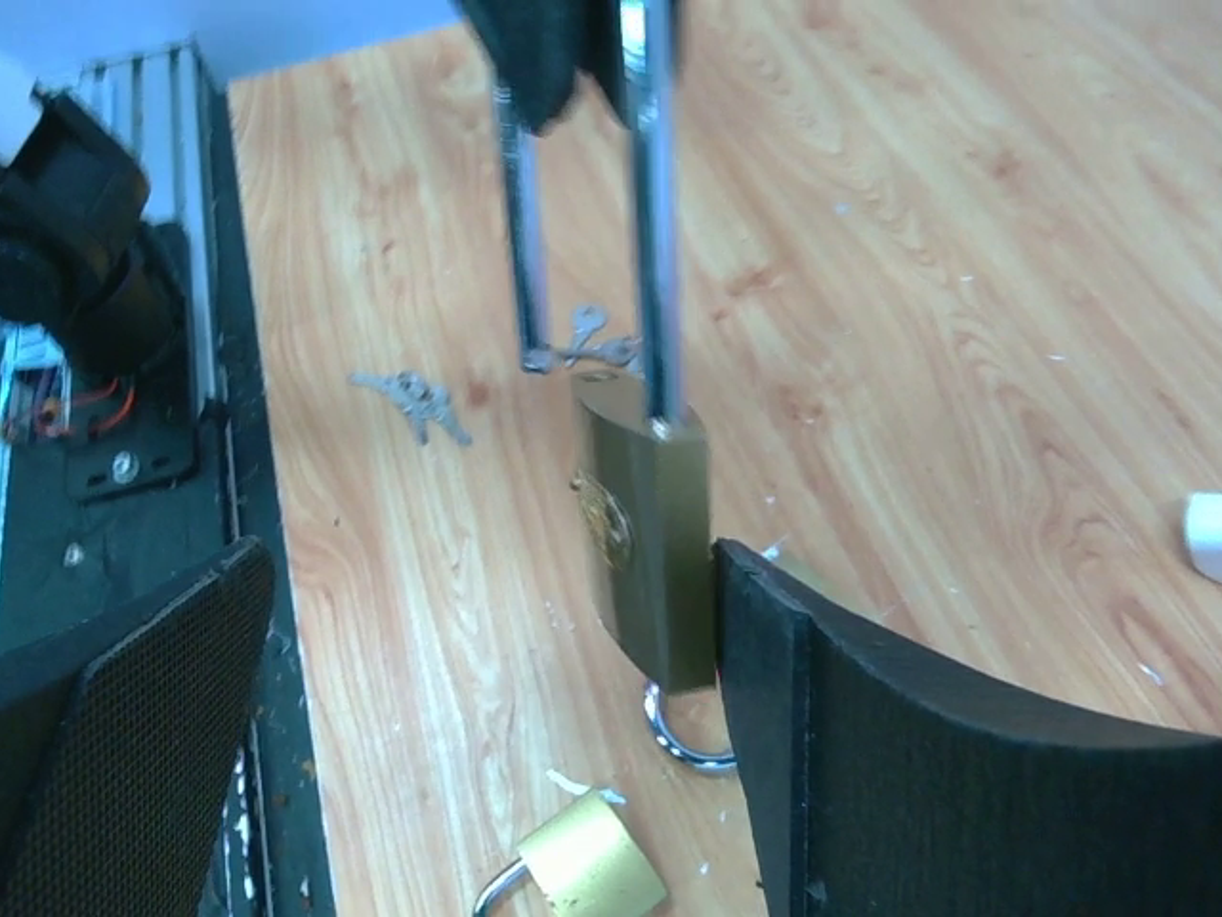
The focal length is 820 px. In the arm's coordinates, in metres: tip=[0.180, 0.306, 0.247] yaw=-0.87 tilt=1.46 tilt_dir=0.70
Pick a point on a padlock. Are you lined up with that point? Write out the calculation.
Padlock: pixel (583, 860)
Spot straight below the gripper: (548, 810)
Error right in the image ≈ 0.014 m
Error up in the image ≈ -0.021 m
Image right, in the arm's axes = (cos(yaw), sin(yaw)) = (cos(-0.87), sin(-0.87)) = (0.645, -0.764)
Image up, in the arm's axes = (-sin(yaw), cos(yaw)) = (0.764, 0.645)
Move = error right × image right + error up × image up = 0.014 × (0.645, -0.764) + (-0.021) × (0.764, 0.645) = (-0.007, -0.024) m
Goal = tip + move = (0.180, 0.306) + (-0.007, -0.024) = (0.173, 0.282) m
Distance to move = √((-0.007)² + (-0.024)²) = 0.025 m
Lined up (within 0.02 m)? 0.025 ≥ 0.02, so no
